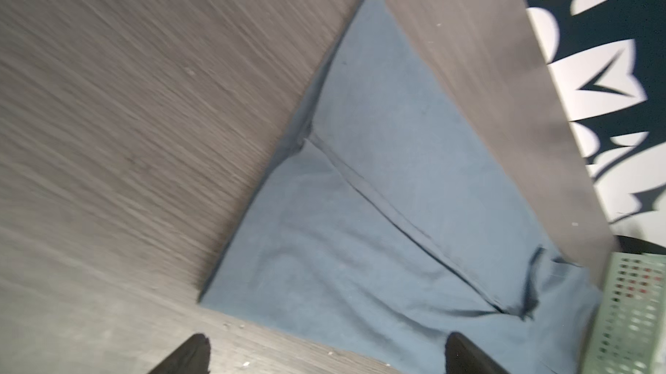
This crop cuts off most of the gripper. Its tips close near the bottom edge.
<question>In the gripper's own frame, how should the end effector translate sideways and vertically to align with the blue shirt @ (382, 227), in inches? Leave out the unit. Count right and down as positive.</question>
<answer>2.2, 0.9</answer>
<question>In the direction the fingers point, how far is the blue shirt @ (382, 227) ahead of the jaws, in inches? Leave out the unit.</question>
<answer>5.1</answer>
